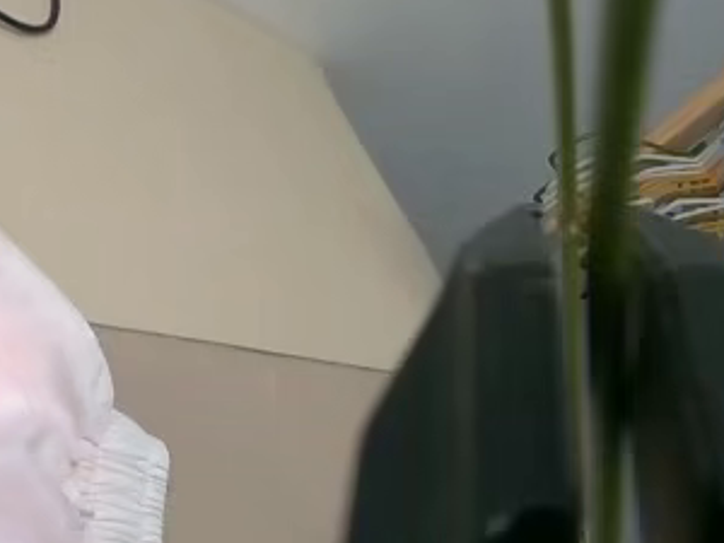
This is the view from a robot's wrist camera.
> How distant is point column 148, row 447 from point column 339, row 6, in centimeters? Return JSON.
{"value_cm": 53.2}
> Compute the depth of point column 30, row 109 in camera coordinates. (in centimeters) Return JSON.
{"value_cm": 49.0}
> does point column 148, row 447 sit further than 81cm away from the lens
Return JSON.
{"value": false}
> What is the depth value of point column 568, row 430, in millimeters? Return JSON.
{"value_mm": 67}
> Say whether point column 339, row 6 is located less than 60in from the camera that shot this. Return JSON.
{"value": true}
